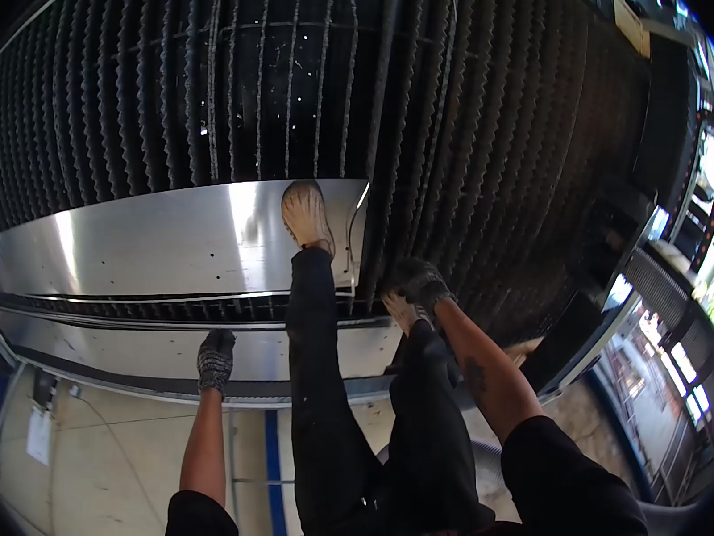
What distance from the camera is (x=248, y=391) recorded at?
4.971ft

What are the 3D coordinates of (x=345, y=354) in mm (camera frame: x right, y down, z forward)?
(-55, 426, 1313)

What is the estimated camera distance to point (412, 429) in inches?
16.97

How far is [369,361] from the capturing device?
1.331 meters

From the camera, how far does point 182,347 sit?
1020mm

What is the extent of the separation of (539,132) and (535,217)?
41.2 centimetres

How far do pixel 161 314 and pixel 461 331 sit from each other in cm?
115.9

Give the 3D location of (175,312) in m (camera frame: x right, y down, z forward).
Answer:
(-0.761, 0.192, 0.965)

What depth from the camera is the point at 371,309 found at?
3.772 ft

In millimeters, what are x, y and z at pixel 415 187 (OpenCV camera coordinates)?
(191, -260, 849)

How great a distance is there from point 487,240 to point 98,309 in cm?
181.3

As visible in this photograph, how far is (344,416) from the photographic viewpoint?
17.72 inches

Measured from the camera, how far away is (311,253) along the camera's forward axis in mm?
749

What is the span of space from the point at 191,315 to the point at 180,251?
1.119ft

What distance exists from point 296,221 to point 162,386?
1504 mm

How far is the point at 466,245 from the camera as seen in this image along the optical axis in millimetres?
1025

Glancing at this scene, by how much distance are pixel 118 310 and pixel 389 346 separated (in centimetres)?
130.4

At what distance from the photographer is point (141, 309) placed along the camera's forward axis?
930mm
